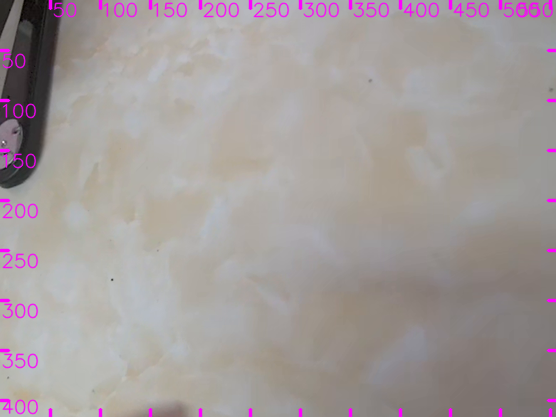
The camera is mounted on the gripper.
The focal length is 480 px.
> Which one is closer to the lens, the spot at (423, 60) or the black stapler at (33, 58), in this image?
spot at (423, 60)
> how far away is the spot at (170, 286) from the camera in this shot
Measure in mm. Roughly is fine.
195
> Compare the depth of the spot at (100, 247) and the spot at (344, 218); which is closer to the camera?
spot at (344, 218)
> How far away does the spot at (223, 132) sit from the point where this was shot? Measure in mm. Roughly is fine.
211
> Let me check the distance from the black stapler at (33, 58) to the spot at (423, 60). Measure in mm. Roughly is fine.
199
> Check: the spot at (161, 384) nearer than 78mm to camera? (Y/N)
N
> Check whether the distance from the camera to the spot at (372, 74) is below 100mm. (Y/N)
N
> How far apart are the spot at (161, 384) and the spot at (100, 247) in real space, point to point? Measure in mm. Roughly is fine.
68
